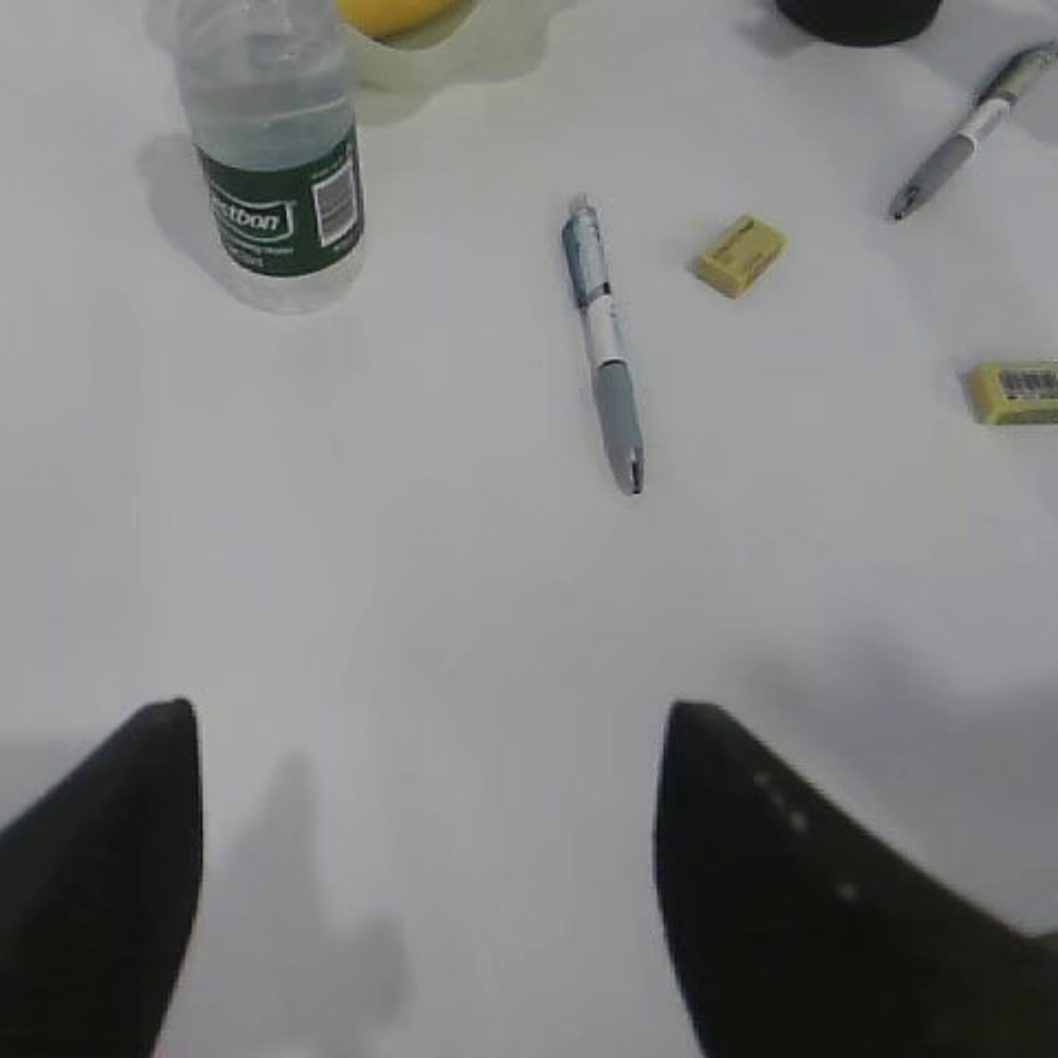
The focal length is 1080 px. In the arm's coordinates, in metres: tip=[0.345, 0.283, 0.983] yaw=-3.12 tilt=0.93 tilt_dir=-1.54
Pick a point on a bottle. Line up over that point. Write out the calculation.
Bottle: at (261, 65)
Where the gripper would land: (425, 1014)
Offset right in the picture ≈ -0.050 m
Offset up in the picture ≈ 0.261 m
Picture right, in the arm's axes = (cos(yaw), sin(yaw)) = (cos(-3.12), sin(-3.12)) = (-1.000, -0.022)
Picture up, in the arm's axes = (-sin(yaw), cos(yaw)) = (0.022, -1.000)
Move = offset right · picture right + offset up · picture up = -0.050 · (-1.000, -0.022) + 0.261 · (0.022, -1.000) = (0.056, -0.260) m
New position = tip + move = (0.345, 0.283) + (0.056, -0.260) = (0.401, 0.023) m
Distance to move = √(0.056² + (-0.260)²) = 0.266 m
Lined up to begin with (within 0.02 m)? 0.266 ≥ 0.02, so no
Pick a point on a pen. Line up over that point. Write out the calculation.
Pen: at (613, 391)
Where the gripper would land: (425, 1014)
Offset right in the picture ≈ 0.070 m
Offset up in the picture ≈ 0.206 m
Picture right, in the arm's axes = (cos(yaw), sin(yaw)) = (cos(-3.12), sin(-3.12)) = (-1.000, -0.022)
Picture up, in the arm's axes = (-sin(yaw), cos(yaw)) = (0.022, -1.000)
Move = offset right · picture right + offset up · picture up = 0.070 · (-1.000, -0.022) + 0.206 · (0.022, -1.000) = (-0.065, -0.208) m
New position = tip + move = (0.345, 0.283) + (-0.065, -0.208) = (0.280, 0.075) m
Distance to move = √((-0.065)² + (-0.208)²) = 0.218 m
Lined up to begin with (within 0.02 m)? 0.218 ≥ 0.02, so no
